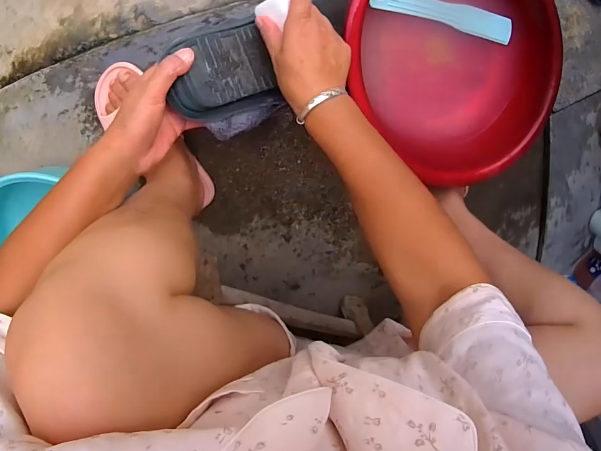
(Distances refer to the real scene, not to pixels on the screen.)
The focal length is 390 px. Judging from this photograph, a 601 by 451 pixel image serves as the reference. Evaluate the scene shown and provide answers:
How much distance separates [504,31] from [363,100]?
0.969 feet

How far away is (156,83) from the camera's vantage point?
0.309m

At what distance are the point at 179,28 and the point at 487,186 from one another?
623 millimetres

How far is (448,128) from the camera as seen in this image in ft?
1.792

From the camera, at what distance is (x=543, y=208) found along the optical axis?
2.504 feet

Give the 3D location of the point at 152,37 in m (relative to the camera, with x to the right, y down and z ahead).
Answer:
(-0.205, -0.263, 0.464)

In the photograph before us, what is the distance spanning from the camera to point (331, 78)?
366mm

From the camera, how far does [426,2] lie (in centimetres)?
45.1

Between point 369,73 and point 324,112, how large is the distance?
215mm

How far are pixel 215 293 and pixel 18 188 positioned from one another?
0.371 m

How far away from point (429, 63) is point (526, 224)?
481mm

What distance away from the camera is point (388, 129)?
0.539 metres

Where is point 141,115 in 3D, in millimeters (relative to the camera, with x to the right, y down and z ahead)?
(-141, -97, 311)

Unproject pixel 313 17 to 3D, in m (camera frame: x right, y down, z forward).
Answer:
(0.019, -0.212, 0.356)

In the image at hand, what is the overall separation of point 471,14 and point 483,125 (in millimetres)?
171

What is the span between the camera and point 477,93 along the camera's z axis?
1.760 ft

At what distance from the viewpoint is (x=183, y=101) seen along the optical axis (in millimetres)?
347

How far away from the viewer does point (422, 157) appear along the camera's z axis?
550 millimetres
